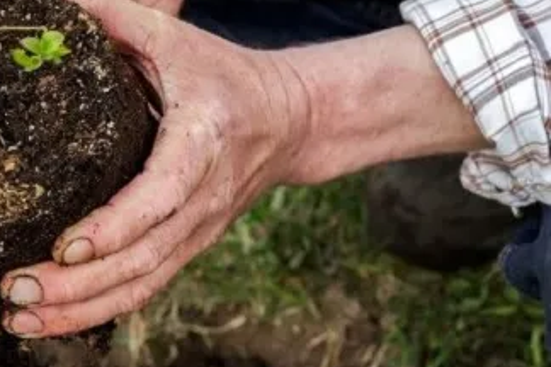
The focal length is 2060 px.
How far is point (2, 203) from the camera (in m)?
0.91
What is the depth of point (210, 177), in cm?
97.3
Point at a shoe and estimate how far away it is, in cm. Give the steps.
Location: (434, 216)
Edge pixels: (368, 187), (504, 245)
Apparent span = sqrt((504 - 368)**2 + (245 - 187)**2) = 148 px
Real span ~ 9.4 cm
Distance = focal length * real span / apparent span = 2060 * 9.4 / 148 = 130.8 cm
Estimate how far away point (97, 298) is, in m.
0.96
